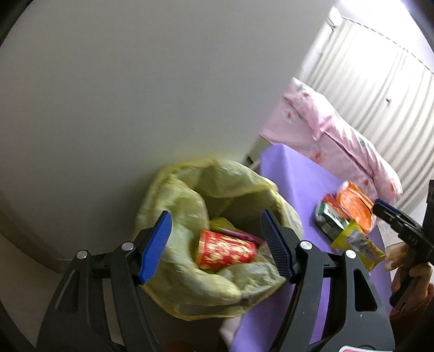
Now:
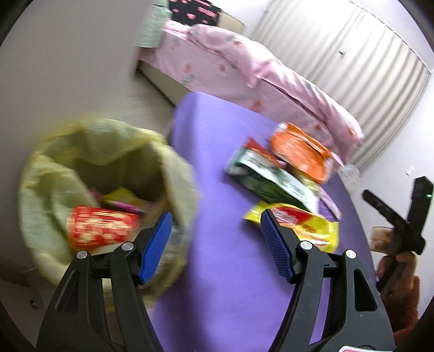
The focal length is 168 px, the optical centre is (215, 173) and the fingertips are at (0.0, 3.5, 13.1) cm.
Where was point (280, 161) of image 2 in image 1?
[343, 213]
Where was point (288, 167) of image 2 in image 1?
[348, 218]
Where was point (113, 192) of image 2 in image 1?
[216, 221]
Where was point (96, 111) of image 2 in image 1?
[225, 154]
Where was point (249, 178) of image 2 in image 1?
[326, 224]
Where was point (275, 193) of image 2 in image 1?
[341, 237]
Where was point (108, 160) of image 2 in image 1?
[226, 196]
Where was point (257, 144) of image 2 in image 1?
[331, 199]
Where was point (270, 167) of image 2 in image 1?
[338, 218]
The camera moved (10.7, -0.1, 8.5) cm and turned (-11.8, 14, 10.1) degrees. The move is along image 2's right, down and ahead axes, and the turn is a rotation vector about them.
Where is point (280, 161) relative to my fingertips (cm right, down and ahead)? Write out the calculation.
Match in image 1: (343, 213)
Lens distortion: too large to triangulate
Estimated depth ≈ 29.4 cm
Right of the camera ≈ 12.1 cm
Down from the camera ≈ -2.3 cm
Offset = (right, down, depth) − fingertips = (12.1, -2.3, 29.4) − (0.0, 3.5, 13.1) = (12.1, -5.8, 16.3) cm
Is that point where the fingertips would close? no
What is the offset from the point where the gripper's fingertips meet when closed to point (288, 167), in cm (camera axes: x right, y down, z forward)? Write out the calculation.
Match in image 1: (348, 218)
Lens distortion: too large to triangulate
Estimated depth ≈ 33.0 cm
Right of the camera ≈ 15.5 cm
Down from the camera ≈ -1.2 cm
Offset = (right, down, depth) − fingertips = (15.5, -1.2, 33.0) − (0.0, 3.5, 13.1) = (15.5, -4.7, 19.9) cm
Is that point where the fingertips would close? no
